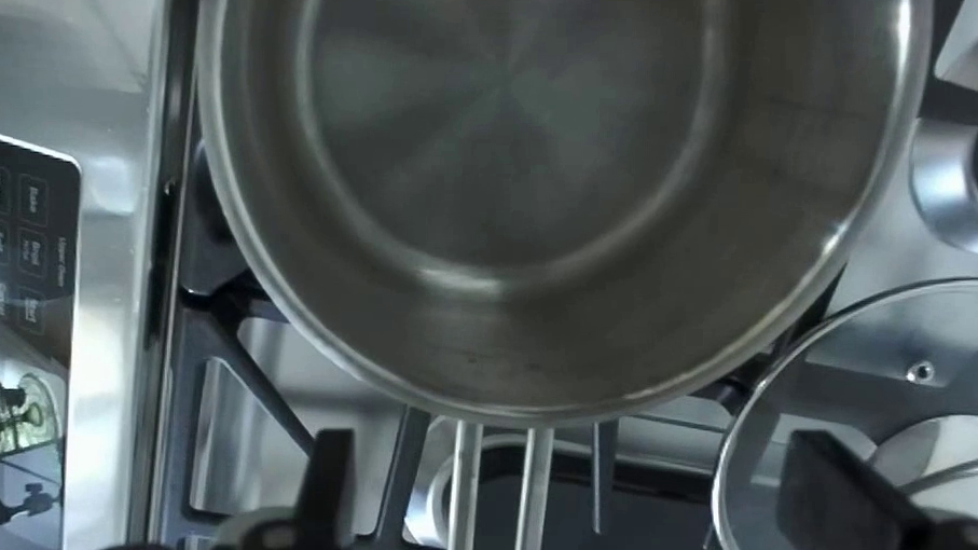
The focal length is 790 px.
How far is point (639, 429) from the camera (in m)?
0.414
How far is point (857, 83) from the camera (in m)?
0.201
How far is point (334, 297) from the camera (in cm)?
23.7
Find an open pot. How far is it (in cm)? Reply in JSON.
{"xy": [540, 201], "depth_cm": 29.1}
